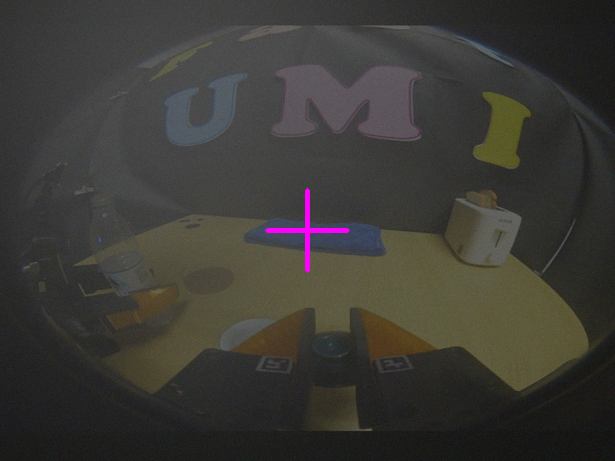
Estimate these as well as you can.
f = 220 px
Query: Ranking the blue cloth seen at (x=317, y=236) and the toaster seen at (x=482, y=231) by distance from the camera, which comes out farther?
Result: the blue cloth
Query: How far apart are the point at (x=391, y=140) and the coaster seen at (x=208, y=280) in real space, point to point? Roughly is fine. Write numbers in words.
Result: fifty-seven centimetres
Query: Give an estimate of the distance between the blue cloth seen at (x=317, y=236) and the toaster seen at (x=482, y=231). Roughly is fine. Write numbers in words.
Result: forty centimetres
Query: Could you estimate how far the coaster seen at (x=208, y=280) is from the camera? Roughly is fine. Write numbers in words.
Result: thirty-eight centimetres
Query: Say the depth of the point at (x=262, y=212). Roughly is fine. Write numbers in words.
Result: seventy-one centimetres
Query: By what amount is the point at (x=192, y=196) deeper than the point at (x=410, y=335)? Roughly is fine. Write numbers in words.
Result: sixty-six centimetres
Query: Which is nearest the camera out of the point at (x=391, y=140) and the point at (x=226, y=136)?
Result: the point at (x=391, y=140)
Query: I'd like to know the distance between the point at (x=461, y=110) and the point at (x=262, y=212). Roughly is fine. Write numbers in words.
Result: seventy-two centimetres
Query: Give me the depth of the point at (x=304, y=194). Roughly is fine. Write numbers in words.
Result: sixty-three centimetres
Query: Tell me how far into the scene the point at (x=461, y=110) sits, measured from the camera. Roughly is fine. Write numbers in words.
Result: thirty-seven centimetres
